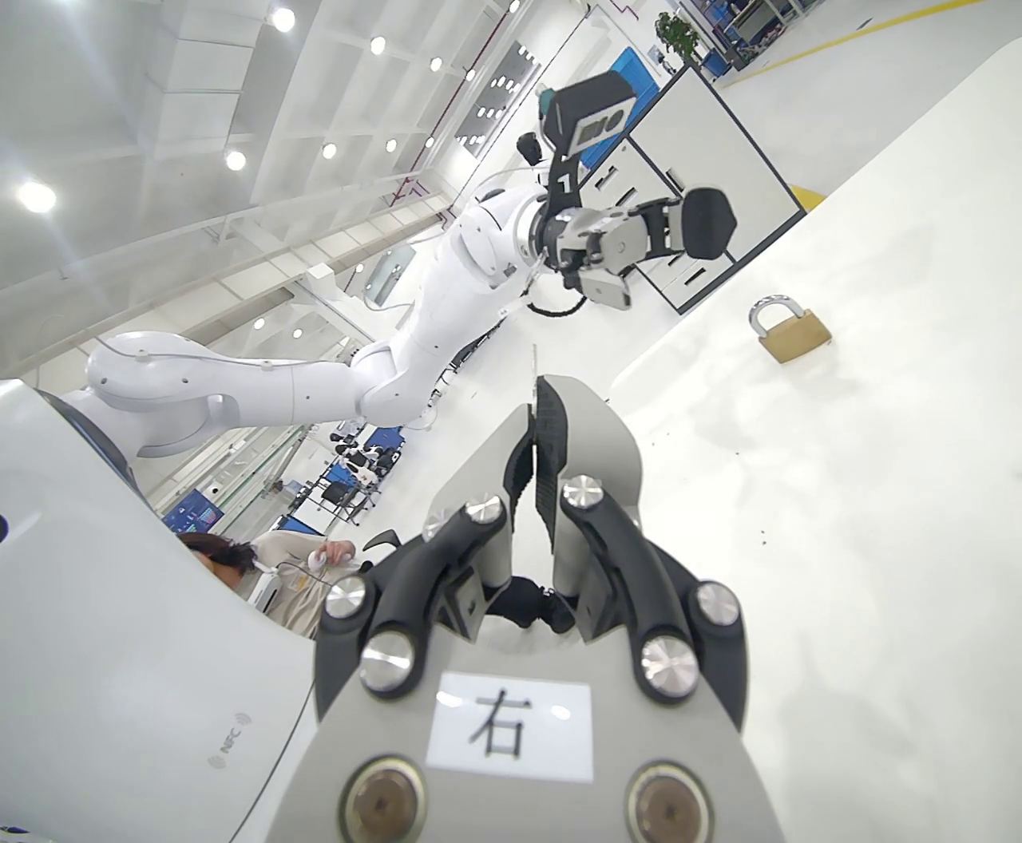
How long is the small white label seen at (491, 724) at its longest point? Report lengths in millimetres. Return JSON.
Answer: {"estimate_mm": 21}
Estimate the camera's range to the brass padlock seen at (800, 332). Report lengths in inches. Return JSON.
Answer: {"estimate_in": 12}
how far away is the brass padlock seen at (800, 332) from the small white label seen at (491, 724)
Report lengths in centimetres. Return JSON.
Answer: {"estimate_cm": 36}
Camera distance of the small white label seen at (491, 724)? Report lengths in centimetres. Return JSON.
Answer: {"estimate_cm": 5}
